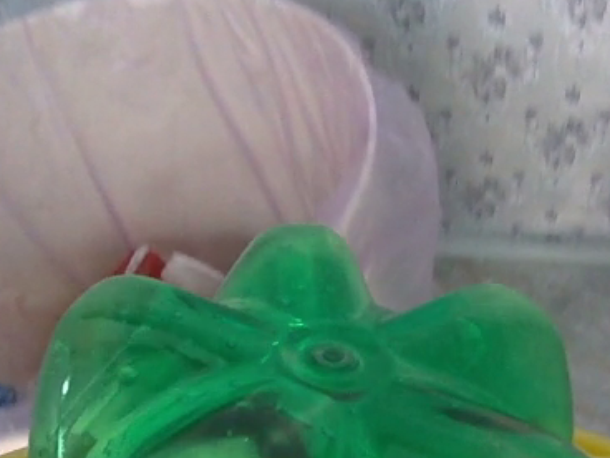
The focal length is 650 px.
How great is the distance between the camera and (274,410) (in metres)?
0.062

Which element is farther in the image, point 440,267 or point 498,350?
point 440,267

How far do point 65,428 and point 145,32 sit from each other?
1.103ft

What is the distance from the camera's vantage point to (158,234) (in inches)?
18.59

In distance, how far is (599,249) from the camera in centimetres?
56.0

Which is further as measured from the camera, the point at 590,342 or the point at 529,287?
the point at 529,287

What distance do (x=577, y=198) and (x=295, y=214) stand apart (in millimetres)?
260

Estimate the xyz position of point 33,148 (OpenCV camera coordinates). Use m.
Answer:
(-0.166, -0.049, 0.393)

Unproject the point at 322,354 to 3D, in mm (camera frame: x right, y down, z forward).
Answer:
(2, 14, 70)

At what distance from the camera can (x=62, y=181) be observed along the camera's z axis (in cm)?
41.5

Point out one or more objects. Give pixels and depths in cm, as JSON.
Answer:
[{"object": "green bottle", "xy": [327, 435], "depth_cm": 5.9}]

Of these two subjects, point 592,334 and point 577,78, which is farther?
point 592,334

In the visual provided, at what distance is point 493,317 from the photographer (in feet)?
0.263

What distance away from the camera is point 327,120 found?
344 mm

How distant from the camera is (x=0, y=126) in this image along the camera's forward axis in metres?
0.374

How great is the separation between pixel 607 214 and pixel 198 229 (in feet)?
1.133

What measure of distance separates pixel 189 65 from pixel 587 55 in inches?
10.68

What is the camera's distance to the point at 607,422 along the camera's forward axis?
0.457 m
